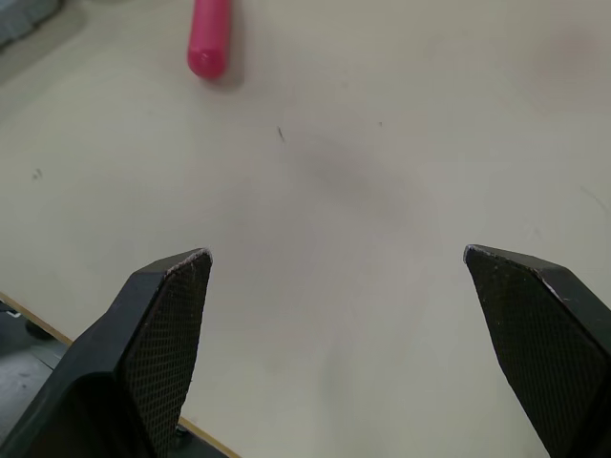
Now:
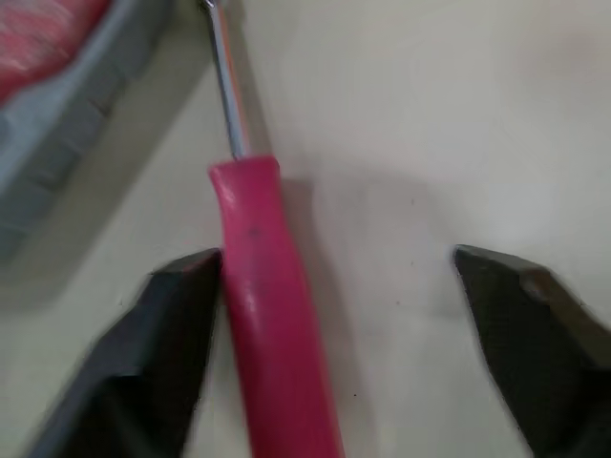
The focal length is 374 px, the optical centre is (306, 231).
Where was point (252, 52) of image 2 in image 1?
out of view
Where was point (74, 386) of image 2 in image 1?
on the gripper
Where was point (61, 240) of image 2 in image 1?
out of view
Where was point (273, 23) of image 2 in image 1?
out of view
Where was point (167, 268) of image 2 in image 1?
on the gripper
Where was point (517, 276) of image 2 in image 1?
on the gripper
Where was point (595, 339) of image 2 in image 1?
on the gripper
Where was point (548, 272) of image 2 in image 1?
on the gripper
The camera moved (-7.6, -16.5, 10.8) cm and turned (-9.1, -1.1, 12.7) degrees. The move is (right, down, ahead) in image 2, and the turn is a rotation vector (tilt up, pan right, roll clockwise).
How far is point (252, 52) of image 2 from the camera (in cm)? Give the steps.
Same point in image 1: out of view, so can't triangulate
Estimated depth: about 10.6 cm
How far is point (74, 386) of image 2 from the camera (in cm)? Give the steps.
Same point in image 1: it moves with the camera, so can't triangulate
Estimated depth: about 6.1 cm
